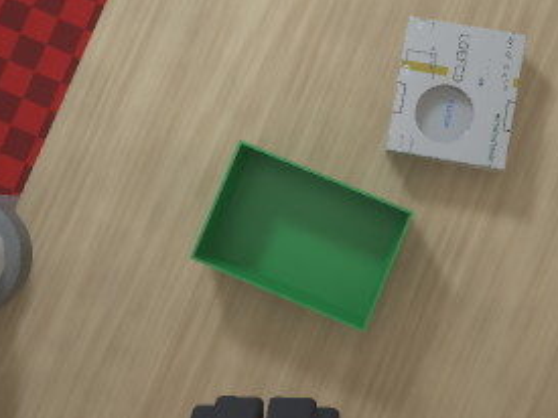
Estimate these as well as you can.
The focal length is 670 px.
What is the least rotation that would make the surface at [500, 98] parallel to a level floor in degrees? 0 degrees.
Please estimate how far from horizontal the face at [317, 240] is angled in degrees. 0 degrees.
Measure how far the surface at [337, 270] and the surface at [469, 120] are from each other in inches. 6 in.
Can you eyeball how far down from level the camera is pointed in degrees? 83 degrees.
